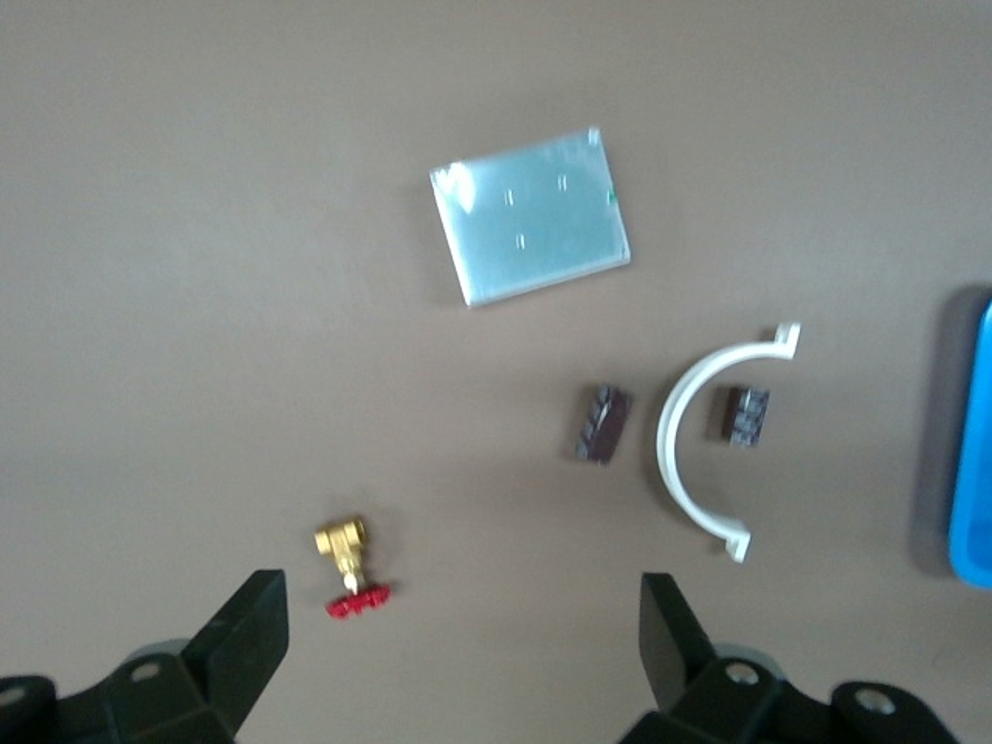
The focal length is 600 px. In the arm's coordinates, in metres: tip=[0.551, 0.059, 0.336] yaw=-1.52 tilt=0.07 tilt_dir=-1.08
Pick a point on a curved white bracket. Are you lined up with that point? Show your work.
Curved white bracket: pixel (724, 527)
Spot straight below the gripper: (465, 429)
Error right in the picture ~ 0.212 m
Error up in the picture ~ -0.086 m
Picture right, in the arm's axes = (cos(yaw), sin(yaw)) = (cos(-1.52), sin(-1.52)) = (0.051, -0.999)
Picture up, in the arm's axes = (-sin(yaw), cos(yaw)) = (0.999, 0.051)
Move = error right * picture right + error up * picture up = 0.212 * (0.051, -0.999) + (-0.086) * (0.999, 0.051) = (-0.075, -0.216) m
Goal = tip + move = (0.551, 0.059) + (-0.075, -0.216) = (0.476, -0.157) m
Length of the move = sqrt((-0.075)**2 + (-0.216)**2) = 0.229 m
Lined up (within 0.02 m)? 0.229 >= 0.02, so no
